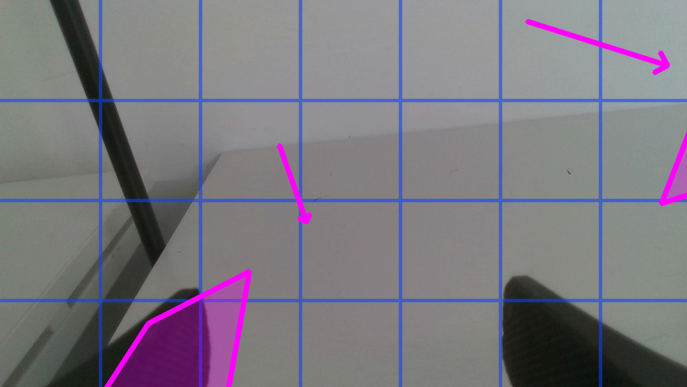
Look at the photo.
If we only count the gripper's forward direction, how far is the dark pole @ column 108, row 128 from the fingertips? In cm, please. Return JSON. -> {"answer_cm": 31.7}
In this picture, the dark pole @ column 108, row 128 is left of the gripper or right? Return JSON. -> {"answer": "left"}
